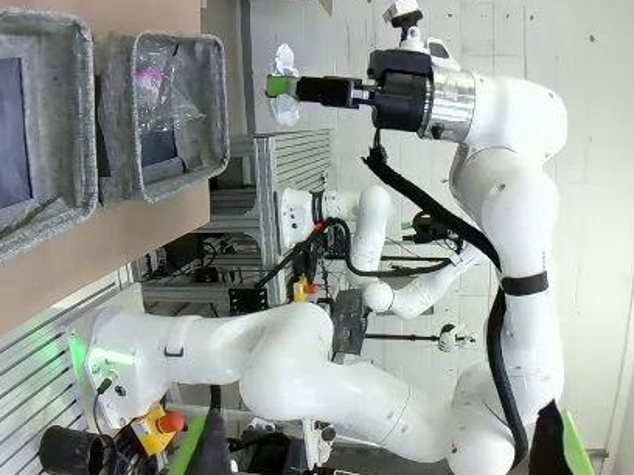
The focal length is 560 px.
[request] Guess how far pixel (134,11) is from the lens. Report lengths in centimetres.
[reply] 77.0 centimetres
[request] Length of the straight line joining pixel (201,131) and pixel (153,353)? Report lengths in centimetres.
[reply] 37.6 centimetres
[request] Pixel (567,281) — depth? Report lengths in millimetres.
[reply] 3414 millimetres
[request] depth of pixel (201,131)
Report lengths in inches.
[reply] 36.8 inches
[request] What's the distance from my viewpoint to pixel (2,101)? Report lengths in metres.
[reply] 0.518 metres
